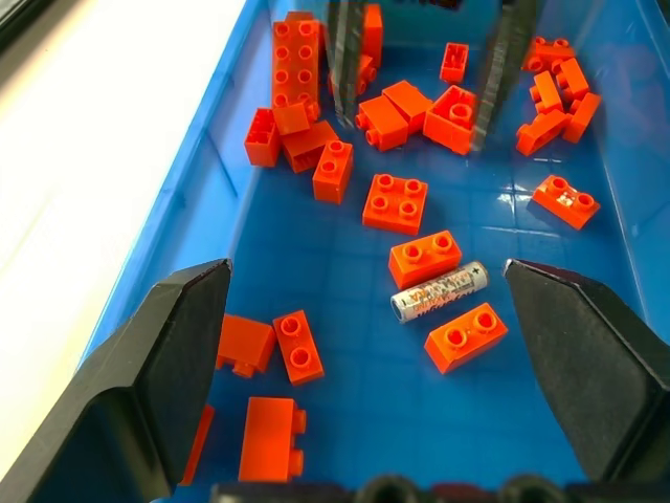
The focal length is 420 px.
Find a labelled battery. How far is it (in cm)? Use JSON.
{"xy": [433, 293], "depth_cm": 18.9}
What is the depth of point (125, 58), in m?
0.320
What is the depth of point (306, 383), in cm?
18.3
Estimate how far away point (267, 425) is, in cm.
16.2
